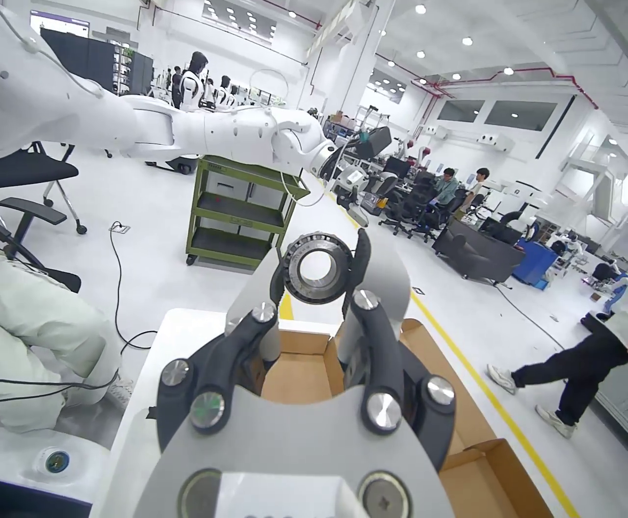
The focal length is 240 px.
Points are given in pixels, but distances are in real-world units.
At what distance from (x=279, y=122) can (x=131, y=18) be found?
7.23 metres

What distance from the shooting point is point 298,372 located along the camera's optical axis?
0.59m

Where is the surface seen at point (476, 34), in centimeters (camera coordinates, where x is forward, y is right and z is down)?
(339.6, 277.0, -346.9)

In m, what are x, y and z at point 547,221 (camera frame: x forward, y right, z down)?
(3.804, 4.286, -0.477)

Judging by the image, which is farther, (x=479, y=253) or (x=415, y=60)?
(x=415, y=60)

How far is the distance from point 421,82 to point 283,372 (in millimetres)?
6989

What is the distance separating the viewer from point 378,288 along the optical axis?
9.3 cm

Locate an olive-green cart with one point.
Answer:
[241, 215]

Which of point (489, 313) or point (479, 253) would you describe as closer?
point (489, 313)

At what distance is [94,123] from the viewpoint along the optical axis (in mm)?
308

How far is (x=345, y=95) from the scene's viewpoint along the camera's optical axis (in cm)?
382.8

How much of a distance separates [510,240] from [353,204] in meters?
3.39

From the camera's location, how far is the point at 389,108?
5567mm

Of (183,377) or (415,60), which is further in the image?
(415,60)

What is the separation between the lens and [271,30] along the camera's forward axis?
5.06 metres

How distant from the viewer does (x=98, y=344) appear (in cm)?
62.7

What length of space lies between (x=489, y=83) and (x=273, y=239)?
6.16 m

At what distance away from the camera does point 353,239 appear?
9.484 ft
